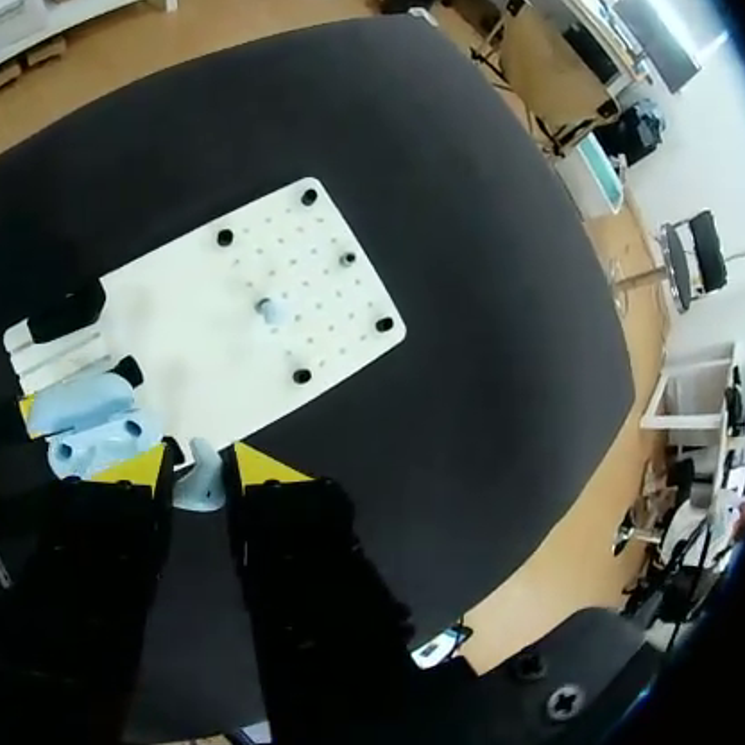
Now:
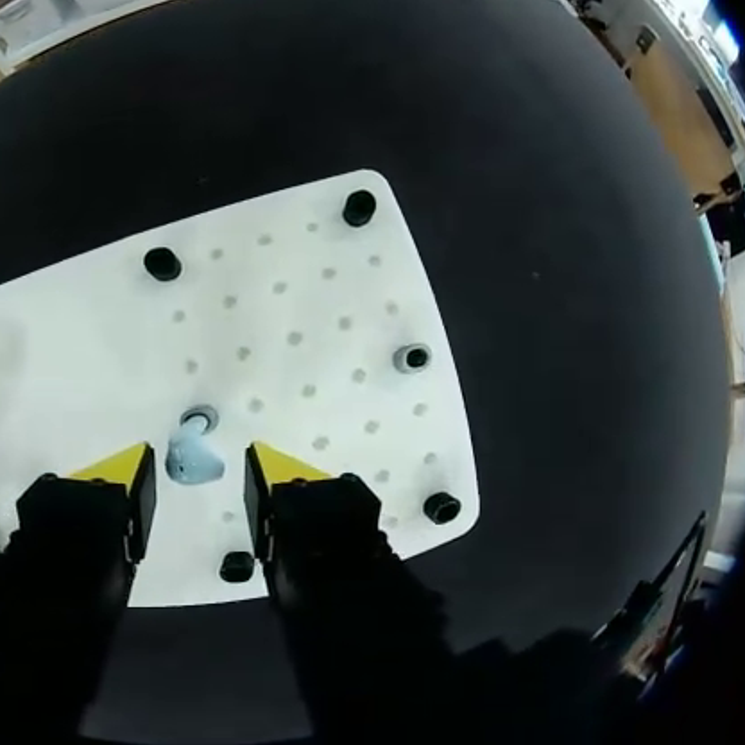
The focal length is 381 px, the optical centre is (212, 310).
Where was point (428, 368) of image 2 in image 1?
[356, 264]
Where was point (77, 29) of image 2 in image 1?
out of view
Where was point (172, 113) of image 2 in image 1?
[195, 157]
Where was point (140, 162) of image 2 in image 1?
[186, 187]
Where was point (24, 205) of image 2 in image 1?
[113, 220]
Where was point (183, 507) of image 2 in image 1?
[266, 355]
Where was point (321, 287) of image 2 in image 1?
[299, 237]
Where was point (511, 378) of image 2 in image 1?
[400, 264]
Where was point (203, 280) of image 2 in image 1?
[244, 244]
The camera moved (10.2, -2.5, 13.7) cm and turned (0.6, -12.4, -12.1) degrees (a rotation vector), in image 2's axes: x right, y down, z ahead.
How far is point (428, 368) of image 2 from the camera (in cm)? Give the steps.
Same point in image 1: (356, 264)
Lens distortion: too large to triangulate
Depth by eye ≈ 12.7 cm
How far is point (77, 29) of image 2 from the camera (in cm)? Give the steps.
Same point in image 1: out of view, so can't triangulate
Depth by eye ≈ 109.2 cm
